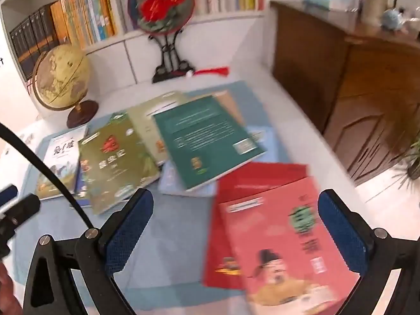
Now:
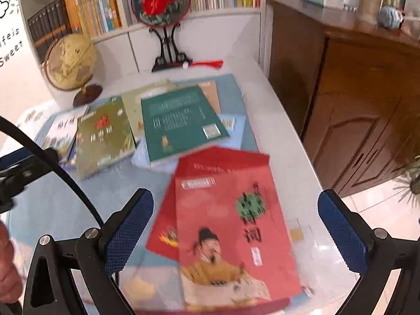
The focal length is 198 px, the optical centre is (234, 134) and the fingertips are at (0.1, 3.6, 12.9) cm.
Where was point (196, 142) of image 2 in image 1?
[230, 160]
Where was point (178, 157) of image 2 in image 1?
[215, 179]
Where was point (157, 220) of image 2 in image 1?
[209, 252]
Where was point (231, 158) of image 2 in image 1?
[272, 173]
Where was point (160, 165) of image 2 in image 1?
[197, 190]
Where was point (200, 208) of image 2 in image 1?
[254, 230]
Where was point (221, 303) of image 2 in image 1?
out of view
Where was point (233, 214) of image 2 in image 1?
[288, 230]
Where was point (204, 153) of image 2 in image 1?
[242, 171]
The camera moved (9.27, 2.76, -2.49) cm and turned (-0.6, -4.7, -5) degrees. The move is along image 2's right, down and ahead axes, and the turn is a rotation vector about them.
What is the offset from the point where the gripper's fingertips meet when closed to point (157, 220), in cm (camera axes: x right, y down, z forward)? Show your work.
Same point in image 1: (209, 252)
Lens distortion: too large to triangulate
Depth ~ 28.0 cm
Right of the camera ~ -12.5 cm
Down from the camera ~ 13.9 cm
Offset = (right, down, depth) - fingertips = (-12.5, 13.9, 28.0) - (0.1, 3.6, 12.9) = (-12.6, 10.3, 15.1) cm
Is that point where the fingertips would close? no
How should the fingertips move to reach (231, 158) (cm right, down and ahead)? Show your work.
Same point in image 1: (272, 173)
Lens distortion: small
Without the rotation = (272, 173) rotated by (0.6, 4.7, 5) degrees = (285, 175)
Disparity in x = 285 - 231 = 54 px
Pixels from centre = 285 - 234 = 51 px
Depth = (focal length * move right - pixels from centre * move ahead) / disparity = (198 * 9.27 - 51 * (-2.49)) / 54 = (1835.46 - (-126.99)) / 54 = 1962.45 / 54 = 36.3 cm
Right of the camera = (x - centre x) * depth / focal length = (231 - 234) * 36.3 / 198 = -0.5 cm
Down from the camera = (y - centre y) * depth / focal length = (158 - 134) * 36.3 / 198 = 4.4 cm
Offset = (right, down, depth) - fingertips = (-0.5, 4.4, 36.3) - (0.1, 3.6, 12.9) = (-0.6, 0.8, 23.4) cm
Is that point where the fingertips would close? no
